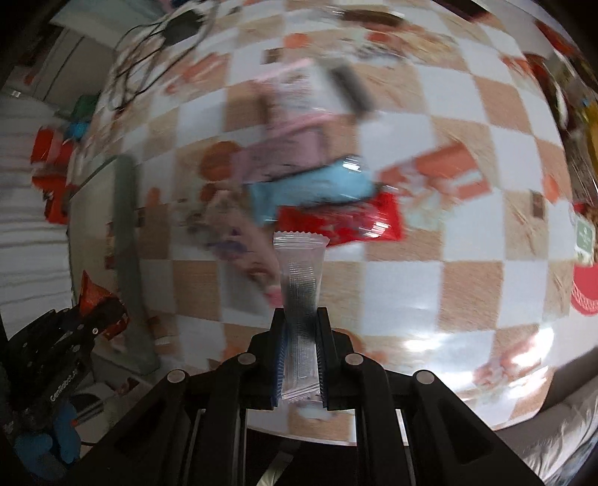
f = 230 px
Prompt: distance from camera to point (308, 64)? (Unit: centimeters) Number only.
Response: 16.4

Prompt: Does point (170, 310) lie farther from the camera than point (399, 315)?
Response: Yes

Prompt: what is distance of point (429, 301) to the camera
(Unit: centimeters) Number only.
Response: 15.8

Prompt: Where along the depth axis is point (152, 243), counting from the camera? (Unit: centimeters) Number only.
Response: 22.4

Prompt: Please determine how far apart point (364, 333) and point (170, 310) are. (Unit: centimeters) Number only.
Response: 20.3

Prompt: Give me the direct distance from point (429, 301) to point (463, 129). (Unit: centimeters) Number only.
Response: 14.9

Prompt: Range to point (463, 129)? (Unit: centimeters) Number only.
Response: 13.8

